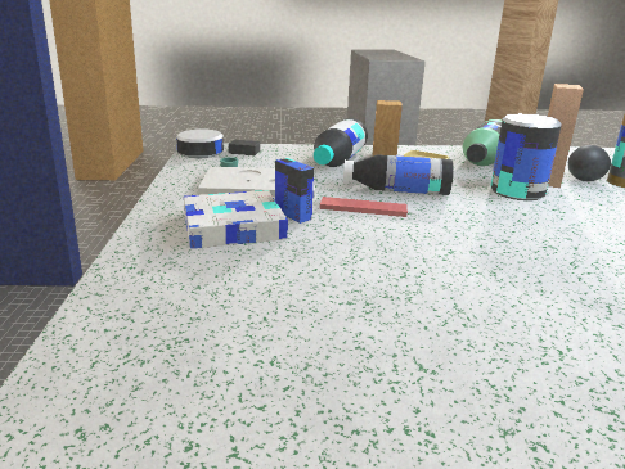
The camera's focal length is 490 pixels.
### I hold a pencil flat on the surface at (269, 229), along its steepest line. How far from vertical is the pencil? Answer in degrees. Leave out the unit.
0

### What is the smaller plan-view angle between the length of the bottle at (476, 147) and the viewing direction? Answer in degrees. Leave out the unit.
29

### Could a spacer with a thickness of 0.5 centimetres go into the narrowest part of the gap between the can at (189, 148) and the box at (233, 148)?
yes

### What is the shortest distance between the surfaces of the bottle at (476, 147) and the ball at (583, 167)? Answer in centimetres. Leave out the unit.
9.5

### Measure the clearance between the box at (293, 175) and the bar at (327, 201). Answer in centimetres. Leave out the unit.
3.2

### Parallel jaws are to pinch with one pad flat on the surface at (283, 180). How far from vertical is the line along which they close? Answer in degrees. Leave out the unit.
90

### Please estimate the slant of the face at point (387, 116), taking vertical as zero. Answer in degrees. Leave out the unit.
0

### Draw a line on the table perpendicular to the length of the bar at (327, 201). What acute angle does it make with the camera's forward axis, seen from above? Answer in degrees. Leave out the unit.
9

